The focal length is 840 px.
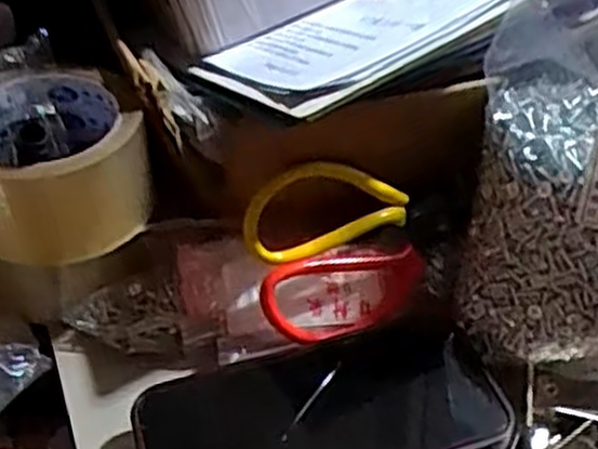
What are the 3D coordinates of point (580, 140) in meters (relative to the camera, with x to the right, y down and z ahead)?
(0.124, -0.037, 0.375)

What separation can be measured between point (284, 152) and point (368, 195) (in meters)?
0.05

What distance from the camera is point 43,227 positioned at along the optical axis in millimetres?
393

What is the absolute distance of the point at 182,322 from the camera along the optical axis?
431 millimetres

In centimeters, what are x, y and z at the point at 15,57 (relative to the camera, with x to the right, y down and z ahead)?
(-13.5, -7.9, 40.4)

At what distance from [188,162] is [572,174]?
18.3 centimetres

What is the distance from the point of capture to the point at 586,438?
376 mm

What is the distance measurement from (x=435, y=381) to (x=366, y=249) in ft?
0.47

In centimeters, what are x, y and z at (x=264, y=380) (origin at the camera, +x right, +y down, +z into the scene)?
(-1.7, 7.8, 41.9)

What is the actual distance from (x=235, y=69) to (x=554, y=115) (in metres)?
0.15

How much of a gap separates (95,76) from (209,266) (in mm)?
111

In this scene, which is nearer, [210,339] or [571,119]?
[571,119]

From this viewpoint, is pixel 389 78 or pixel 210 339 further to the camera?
pixel 210 339

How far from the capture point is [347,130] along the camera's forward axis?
1.348 ft

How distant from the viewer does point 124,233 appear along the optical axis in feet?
1.34

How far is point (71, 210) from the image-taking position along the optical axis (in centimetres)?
38.6

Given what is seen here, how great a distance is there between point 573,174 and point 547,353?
9.3cm

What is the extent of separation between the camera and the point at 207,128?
16.10 inches

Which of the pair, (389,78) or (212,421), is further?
(212,421)

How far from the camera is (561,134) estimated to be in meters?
0.38

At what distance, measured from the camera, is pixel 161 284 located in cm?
43.5
